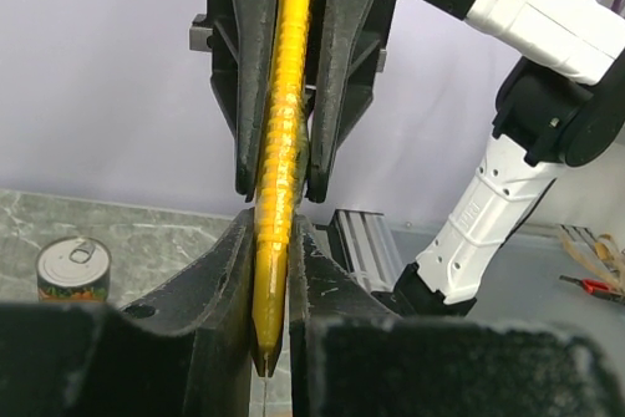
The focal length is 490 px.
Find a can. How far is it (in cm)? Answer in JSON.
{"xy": [74, 265], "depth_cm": 51.2}
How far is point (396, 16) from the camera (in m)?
0.692
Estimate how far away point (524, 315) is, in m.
0.771
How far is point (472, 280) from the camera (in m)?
0.536
